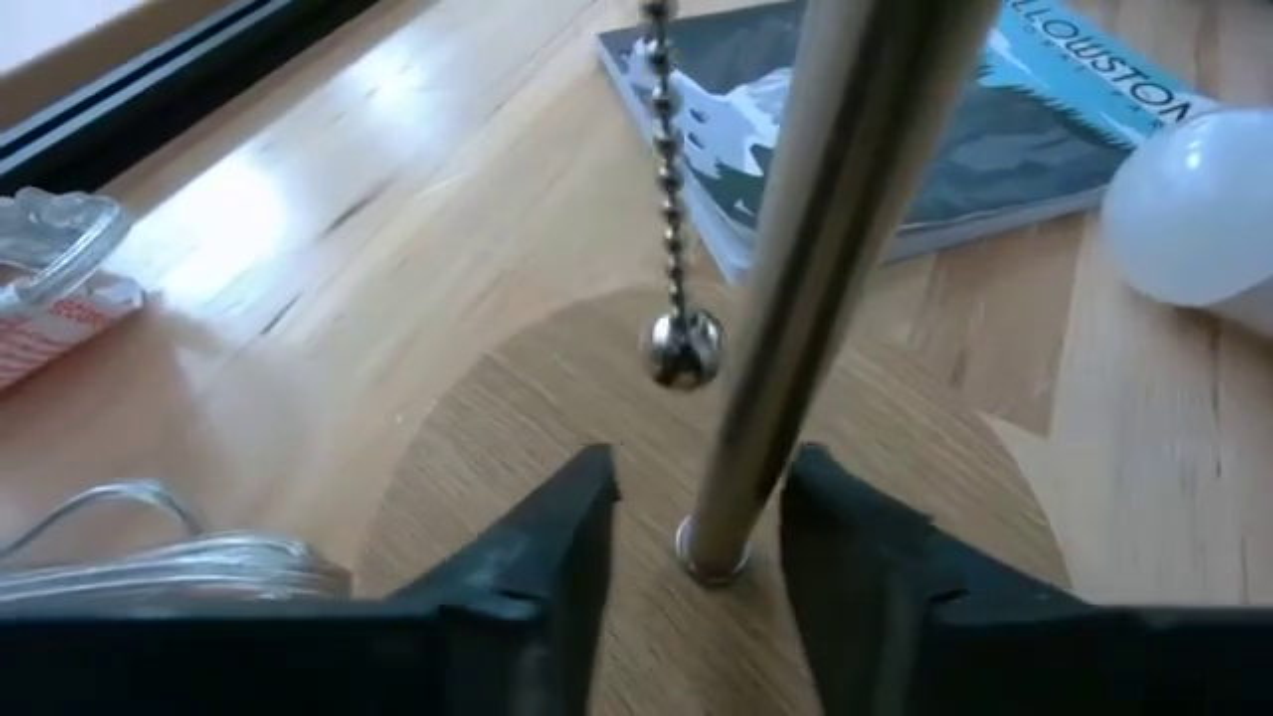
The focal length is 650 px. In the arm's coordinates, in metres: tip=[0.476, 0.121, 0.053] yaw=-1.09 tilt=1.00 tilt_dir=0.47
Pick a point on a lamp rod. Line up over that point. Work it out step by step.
Lamp rod: at (798, 279)
Spot straight below the gripper: (700, 475)
Error right in the image ≈ 0.006 m
Error up in the image ≈ -0.006 m (measured in the arm's xy plane; from this camera angle, the point appears above the landing spot)
Image right, in the arm's axes = (cos(yaw), sin(yaw)) = (cos(-1.09), sin(-1.09)) = (0.462, -0.887)
Image up, in the arm's axes = (-sin(yaw), cos(yaw)) = (0.887, 0.462)
Move = error right · image right + error up · image up = 0.006 · (0.462, -0.887) + (-0.006) · (0.887, 0.462) = (-0.003, -0.008) m
Goal = tip + move = (0.476, 0.121) + (-0.003, -0.008) = (0.473, 0.113) m
Length of the move = √((-0.003)² + (-0.008)²) = 0.009 m
Lined up already (within 0.02 m)? 0.009 < 0.02, so yes
